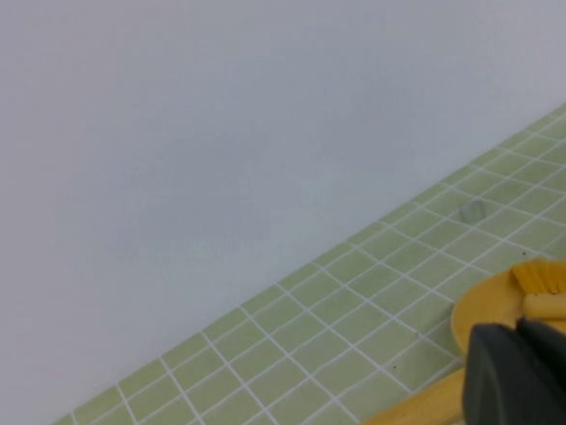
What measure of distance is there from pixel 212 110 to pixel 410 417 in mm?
310

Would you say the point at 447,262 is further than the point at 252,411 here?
Yes

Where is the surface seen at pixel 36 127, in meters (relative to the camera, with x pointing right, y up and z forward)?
(-0.193, 0.066, 0.458)

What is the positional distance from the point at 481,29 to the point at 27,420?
2.053 feet

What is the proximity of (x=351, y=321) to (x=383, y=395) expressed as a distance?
98 mm

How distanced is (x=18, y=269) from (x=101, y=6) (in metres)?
0.224

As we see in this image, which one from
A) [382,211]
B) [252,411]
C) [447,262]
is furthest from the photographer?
[382,211]

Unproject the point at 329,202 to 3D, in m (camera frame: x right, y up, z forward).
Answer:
(0.051, 0.011, 0.634)

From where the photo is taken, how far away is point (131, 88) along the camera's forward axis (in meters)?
0.485

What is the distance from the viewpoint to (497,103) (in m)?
0.723

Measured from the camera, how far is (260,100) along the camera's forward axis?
1.807 feet

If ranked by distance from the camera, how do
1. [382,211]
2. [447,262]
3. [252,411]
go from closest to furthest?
[252,411] → [447,262] → [382,211]

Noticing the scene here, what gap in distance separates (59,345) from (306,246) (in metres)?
0.267

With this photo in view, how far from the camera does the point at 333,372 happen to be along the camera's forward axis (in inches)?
19.87

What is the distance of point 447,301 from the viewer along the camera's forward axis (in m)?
0.540

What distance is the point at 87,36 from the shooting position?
0.454 meters

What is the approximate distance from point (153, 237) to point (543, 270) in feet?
1.151

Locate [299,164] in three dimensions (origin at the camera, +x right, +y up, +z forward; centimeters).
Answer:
(1.7, 5.0, 59.8)

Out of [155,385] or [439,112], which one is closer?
[155,385]

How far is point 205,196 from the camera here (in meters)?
0.554

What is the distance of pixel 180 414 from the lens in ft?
1.688

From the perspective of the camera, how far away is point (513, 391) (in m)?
0.083

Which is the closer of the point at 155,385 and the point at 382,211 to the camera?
the point at 155,385
